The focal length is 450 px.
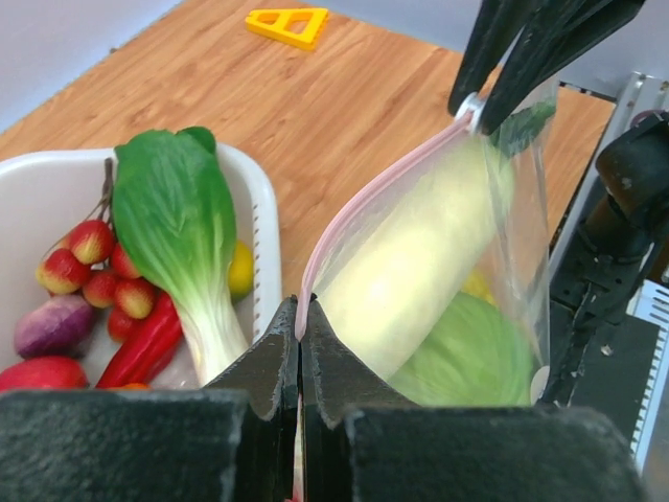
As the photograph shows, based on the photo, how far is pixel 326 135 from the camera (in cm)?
60.5

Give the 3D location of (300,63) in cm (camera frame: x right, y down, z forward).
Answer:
(-5.3, -28.7, 69.0)

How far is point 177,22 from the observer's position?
754 mm

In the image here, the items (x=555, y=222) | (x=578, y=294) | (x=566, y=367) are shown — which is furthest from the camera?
(x=555, y=222)

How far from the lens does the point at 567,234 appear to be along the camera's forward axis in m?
0.520

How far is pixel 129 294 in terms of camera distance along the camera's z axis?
1.308 feet

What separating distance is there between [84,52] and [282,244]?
49.3 centimetres

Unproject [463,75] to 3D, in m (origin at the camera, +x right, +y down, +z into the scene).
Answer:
(0.050, -0.069, 0.180)

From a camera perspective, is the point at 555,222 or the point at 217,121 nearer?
the point at 555,222

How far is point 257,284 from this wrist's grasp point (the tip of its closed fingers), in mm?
172

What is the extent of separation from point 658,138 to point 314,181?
341 millimetres

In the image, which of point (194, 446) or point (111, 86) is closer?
point (194, 446)

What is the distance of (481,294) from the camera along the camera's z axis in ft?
0.820

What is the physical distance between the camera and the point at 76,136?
0.610m

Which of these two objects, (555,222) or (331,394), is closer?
(331,394)

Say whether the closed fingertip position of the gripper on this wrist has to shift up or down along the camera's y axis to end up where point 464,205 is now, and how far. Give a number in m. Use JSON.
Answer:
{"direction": "up", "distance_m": 0.038}

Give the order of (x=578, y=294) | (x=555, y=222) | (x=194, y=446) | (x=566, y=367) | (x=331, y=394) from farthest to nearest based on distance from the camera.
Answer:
(x=555, y=222) > (x=578, y=294) > (x=566, y=367) > (x=331, y=394) > (x=194, y=446)

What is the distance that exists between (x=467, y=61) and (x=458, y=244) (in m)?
0.073

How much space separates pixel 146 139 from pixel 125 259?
0.109 meters

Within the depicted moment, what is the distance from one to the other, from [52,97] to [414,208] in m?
0.687

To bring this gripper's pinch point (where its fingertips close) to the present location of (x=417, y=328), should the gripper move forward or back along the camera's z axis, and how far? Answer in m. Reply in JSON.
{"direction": "forward", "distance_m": 0.037}

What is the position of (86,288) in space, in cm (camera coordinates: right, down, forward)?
(-23.4, 3.5, 41.0)

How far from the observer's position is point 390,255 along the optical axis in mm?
181

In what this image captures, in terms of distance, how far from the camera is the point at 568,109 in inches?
24.75

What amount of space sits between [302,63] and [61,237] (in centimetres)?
43.9

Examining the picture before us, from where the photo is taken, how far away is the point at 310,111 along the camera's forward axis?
2.069 ft

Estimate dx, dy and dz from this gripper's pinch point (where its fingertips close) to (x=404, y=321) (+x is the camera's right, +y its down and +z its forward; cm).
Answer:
(3.8, 0.9, 3.0)
